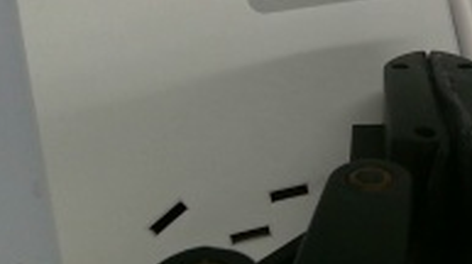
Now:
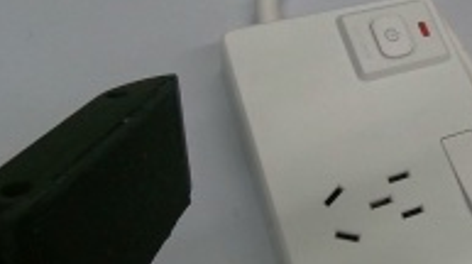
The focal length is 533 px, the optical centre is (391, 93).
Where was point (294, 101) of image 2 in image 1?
[122, 35]
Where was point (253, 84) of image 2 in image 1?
out of view
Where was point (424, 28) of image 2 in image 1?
out of view
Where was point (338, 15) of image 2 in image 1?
out of view
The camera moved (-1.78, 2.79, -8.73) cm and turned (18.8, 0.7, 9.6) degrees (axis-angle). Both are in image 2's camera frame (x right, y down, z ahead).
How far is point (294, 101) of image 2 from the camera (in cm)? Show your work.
Match in image 1: (122, 35)
Lens distortion: small
Without the rotation = (122, 35) rotated by (-18.8, -0.7, -9.6) degrees = (114, 260)
Shift in x = 114 - 294 = -180 px
Pixels from centre = 114 - 391 = -277 px
Depth = (focal length * move right - pixels from centre * move ahead) / shift = (533 * (-1.78) - (-277) * (-8.73)) / (-180) = (-948.74 - 2418.21) / (-180) = -3366.95 / (-180) = 18.7 cm
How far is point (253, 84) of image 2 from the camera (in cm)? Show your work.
Match in image 1: out of view, so can't triangulate
Depth: about 18.5 cm
